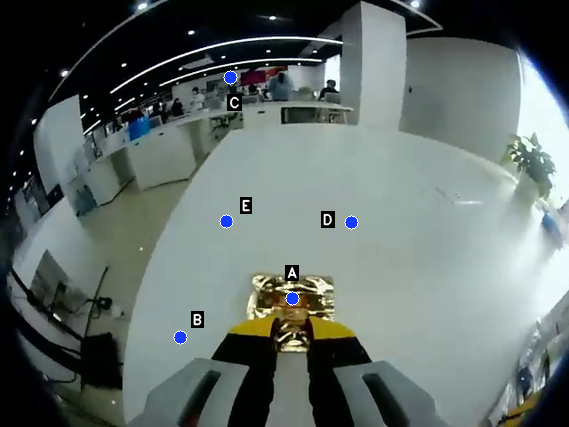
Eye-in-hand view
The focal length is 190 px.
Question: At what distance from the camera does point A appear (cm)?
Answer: Estimated at 14 cm.

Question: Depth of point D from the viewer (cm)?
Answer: Roughly 20 cm from the viewpoint.

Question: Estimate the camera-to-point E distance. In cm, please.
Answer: About 21 cm from the camera.

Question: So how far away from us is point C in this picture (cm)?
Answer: About 318 cm.

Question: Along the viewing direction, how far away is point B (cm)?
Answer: The depth is 11 cm.

